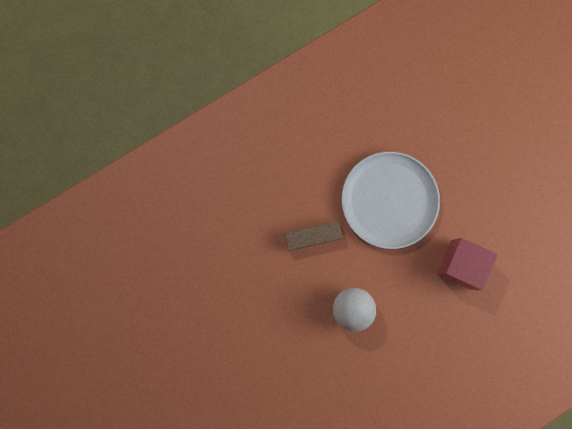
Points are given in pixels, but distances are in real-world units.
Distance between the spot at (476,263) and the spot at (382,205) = 0.15 metres
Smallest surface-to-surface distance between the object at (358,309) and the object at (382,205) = 0.06 metres
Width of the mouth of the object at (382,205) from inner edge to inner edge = 0.13 metres
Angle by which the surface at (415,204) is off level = 0°
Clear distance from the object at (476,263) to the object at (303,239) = 0.14 metres
